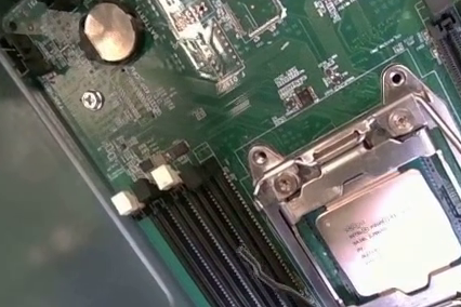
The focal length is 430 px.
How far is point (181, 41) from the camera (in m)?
0.153
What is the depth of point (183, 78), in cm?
15.7
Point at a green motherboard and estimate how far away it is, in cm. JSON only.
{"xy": [262, 63], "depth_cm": 15.0}
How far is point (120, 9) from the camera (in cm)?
14.9
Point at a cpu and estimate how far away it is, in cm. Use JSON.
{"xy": [400, 234], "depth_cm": 15.3}
